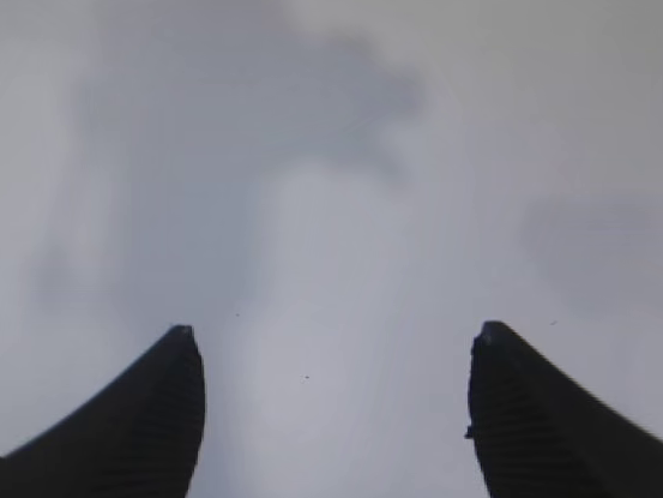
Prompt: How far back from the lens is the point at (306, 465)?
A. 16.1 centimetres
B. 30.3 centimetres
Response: B.

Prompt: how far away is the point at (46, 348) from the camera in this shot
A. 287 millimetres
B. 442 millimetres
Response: A.

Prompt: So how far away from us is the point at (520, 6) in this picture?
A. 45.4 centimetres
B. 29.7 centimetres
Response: B.

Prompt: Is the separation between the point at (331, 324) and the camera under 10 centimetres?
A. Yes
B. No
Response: B.

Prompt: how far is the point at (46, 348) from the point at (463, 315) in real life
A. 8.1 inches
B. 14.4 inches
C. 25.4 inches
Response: A.

